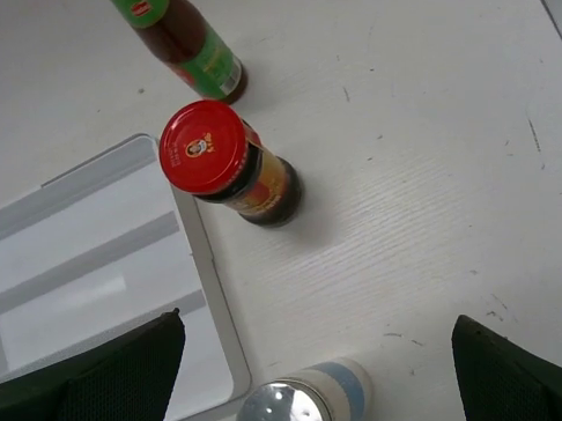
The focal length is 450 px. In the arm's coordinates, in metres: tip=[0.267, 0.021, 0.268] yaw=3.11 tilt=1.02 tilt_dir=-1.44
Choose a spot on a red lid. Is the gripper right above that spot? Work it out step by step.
Red lid: pixel (202, 139)
Going straight down, the gripper lands at: (402, 325)
Error right in the image ~ -0.120 m
Error up in the image ~ 0.125 m
Image right, in the arm's axes = (cos(yaw), sin(yaw)) = (cos(3.11), sin(3.11)) = (-1.000, 0.032)
Image up, in the arm's axes = (-sin(yaw), cos(yaw)) = (-0.032, -1.000)
Move = error right * image right + error up * image up = -0.120 * (-1.000, 0.032) + 0.125 * (-0.032, -1.000) = (0.116, -0.129) m
Goal = tip + move = (0.267, 0.021) + (0.116, -0.129) = (0.383, -0.108) m
Distance to move = sqrt(0.116**2 + (-0.129)**2) = 0.173 m
Lined up (within 0.02 m)? 0.173 >= 0.02, so no
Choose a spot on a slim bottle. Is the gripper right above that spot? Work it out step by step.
Slim bottle: pixel (171, 28)
Going straight down, the gripper lands at: (402, 325)
Error right in the image ~ -0.164 m
Error up in the image ~ 0.227 m
Image right, in the arm's axes = (cos(yaw), sin(yaw)) = (cos(3.11), sin(3.11)) = (-1.000, 0.032)
Image up, in the arm's axes = (-sin(yaw), cos(yaw)) = (-0.032, -1.000)
Move = error right * image right + error up * image up = -0.164 * (-1.000, 0.032) + 0.227 * (-0.032, -1.000) = (0.157, -0.232) m
Goal = tip + move = (0.267, 0.021) + (0.157, -0.232) = (0.424, -0.211) m
Distance to move = sqrt(0.157**2 + (-0.232)**2) = 0.280 m
Lined up (within 0.02 m)? 0.280 >= 0.02, so no
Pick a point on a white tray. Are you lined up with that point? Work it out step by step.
White tray: pixel (102, 249)
Going straight down, the gripper lands at: (402, 325)
Error right in the image ~ -0.311 m
Error up in the image ~ 0.075 m
Image right, in the arm's axes = (cos(yaw), sin(yaw)) = (cos(3.11), sin(3.11)) = (-1.000, 0.032)
Image up, in the arm's axes = (-sin(yaw), cos(yaw)) = (-0.032, -1.000)
Move = error right * image right + error up * image up = -0.311 * (-1.000, 0.032) + 0.075 * (-0.032, -1.000) = (0.309, -0.085) m
Goal = tip + move = (0.267, 0.021) + (0.309, -0.085) = (0.576, -0.064) m
Distance to move = sqrt(0.309**2 + (-0.085)**2) = 0.320 m
Lined up (within 0.02 m)? 0.320 >= 0.02, so no
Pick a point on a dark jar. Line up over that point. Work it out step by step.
Dark jar: pixel (215, 159)
Going straight down, the gripper lands at: (402, 325)
Error right in the image ~ -0.111 m
Error up in the image ~ 0.111 m
Image right, in the arm's axes = (cos(yaw), sin(yaw)) = (cos(3.11), sin(3.11)) = (-1.000, 0.032)
Image up, in the arm's axes = (-sin(yaw), cos(yaw)) = (-0.032, -1.000)
Move = error right * image right + error up * image up = -0.111 * (-1.000, 0.032) + 0.111 * (-0.032, -1.000) = (0.107, -0.115) m
Goal = tip + move = (0.267, 0.021) + (0.107, -0.115) = (0.374, -0.094) m
Distance to move = sqrt(0.107**2 + (-0.115)**2) = 0.157 m
Lined up already (within 0.02 m)? 0.157 >= 0.02, so no
